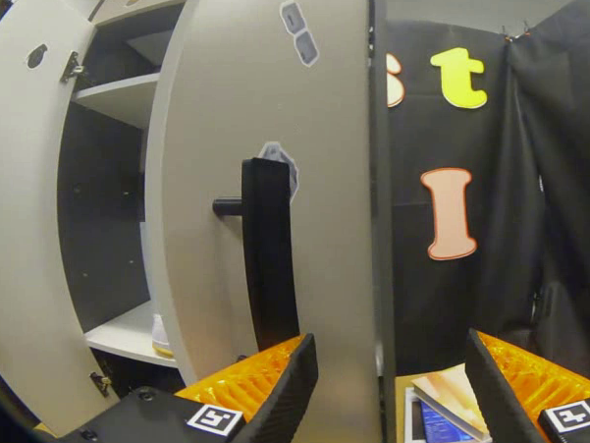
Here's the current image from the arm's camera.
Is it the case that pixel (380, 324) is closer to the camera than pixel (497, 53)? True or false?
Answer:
True
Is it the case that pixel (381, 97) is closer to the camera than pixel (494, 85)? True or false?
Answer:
True
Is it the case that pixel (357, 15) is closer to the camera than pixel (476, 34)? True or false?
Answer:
True
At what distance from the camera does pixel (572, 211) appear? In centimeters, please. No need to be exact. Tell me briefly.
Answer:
65 centimetres or so.
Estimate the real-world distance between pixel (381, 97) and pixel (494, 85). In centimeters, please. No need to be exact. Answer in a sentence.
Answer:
I'd say 92 centimetres.
